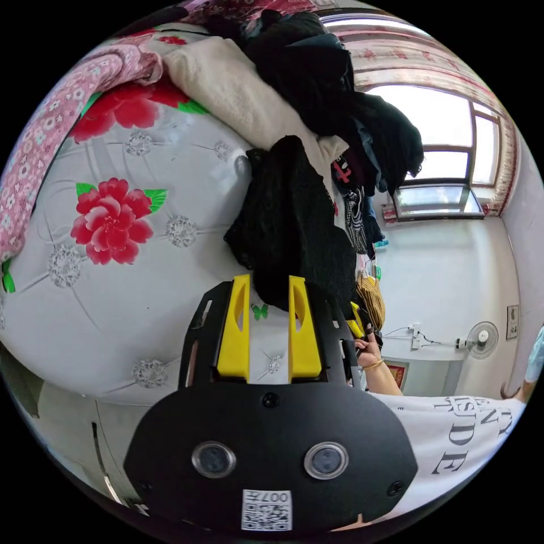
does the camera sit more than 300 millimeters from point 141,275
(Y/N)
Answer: N
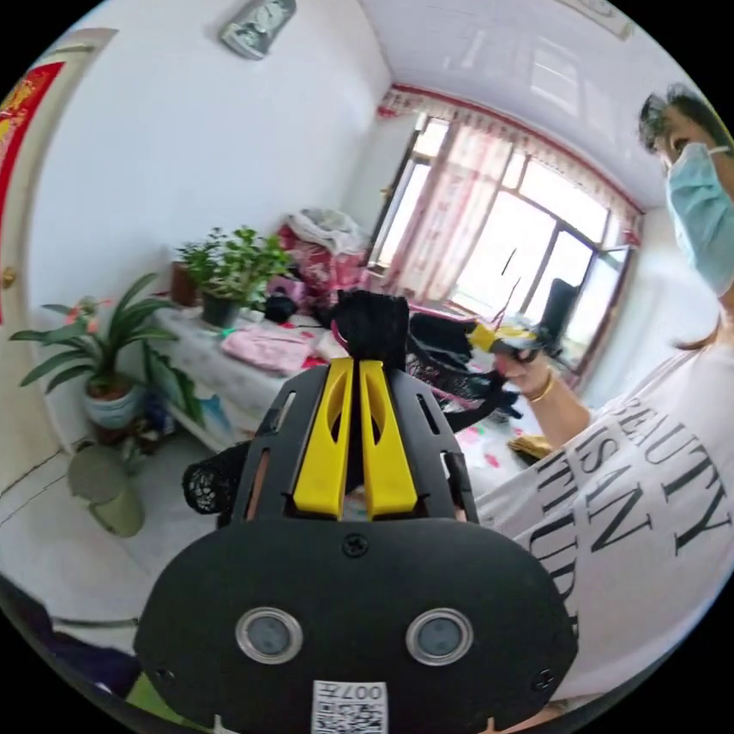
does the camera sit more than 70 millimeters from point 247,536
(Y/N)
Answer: N
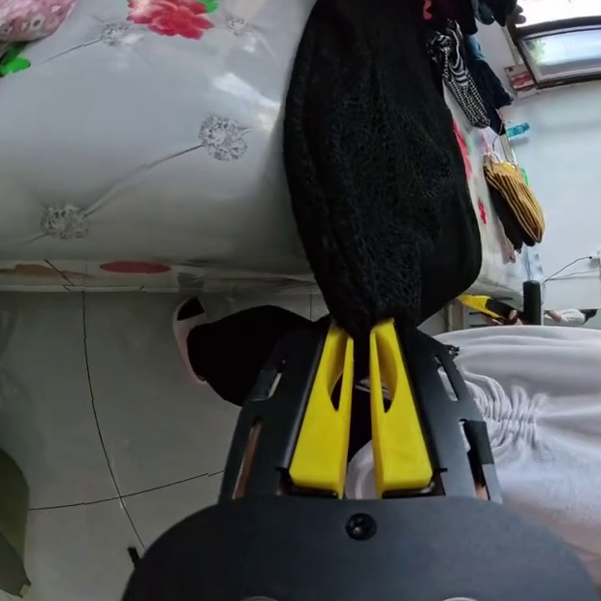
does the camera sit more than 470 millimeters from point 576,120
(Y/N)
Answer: Y
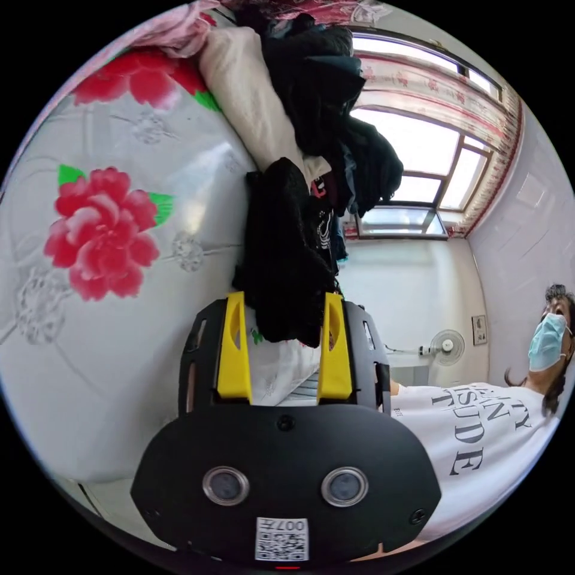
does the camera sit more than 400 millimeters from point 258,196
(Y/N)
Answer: N
